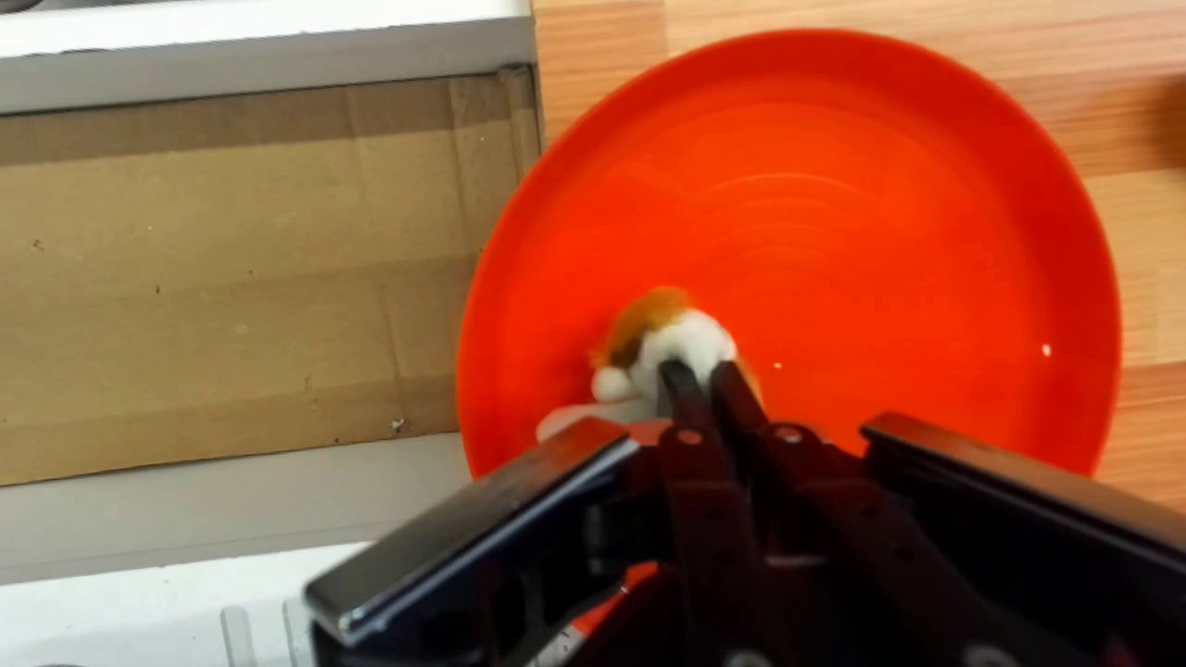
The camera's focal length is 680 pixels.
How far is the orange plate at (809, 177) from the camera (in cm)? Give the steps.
Actual size ≈ 17.0 cm
Edge pixels: (484, 253), (1107, 251)
Size in the image = √((1107 - 484)² + (253 - 251)²) = 623 px
Depth = focal length · actual size / size in the image = 680 · 17.0 / 623 = 18.6 cm
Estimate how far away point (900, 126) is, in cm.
19.8
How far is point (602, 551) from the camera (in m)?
0.115
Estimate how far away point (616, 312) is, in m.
0.205
